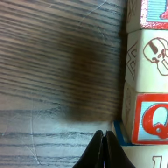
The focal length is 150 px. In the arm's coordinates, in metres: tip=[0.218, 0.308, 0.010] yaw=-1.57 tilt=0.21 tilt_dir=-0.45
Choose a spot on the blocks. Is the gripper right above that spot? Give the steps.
Blocks: at (163, 59)
Spot straight below the gripper: (101, 124)
Gap right in the image ≈ 0.028 m
Gap up in the image ≈ 0.051 m
Image right, in the arm's axes = (cos(yaw), sin(yaw)) = (cos(-1.57), sin(-1.57)) = (0.001, -1.000)
Image up, in the arm's axes = (-sin(yaw), cos(yaw)) = (1.000, 0.001)
Move = gap right × image right + gap up × image up = 0.028 × (0.001, -1.000) + 0.051 × (1.000, 0.001) = (0.051, -0.028) m
New position = tip + move = (0.218, 0.308) + (0.051, -0.028) = (0.269, 0.280) m
Length of the move = √(0.051² + (-0.028)²) = 0.058 m
Lined up (within 0.02 m)? 0.058 ≥ 0.02, so no
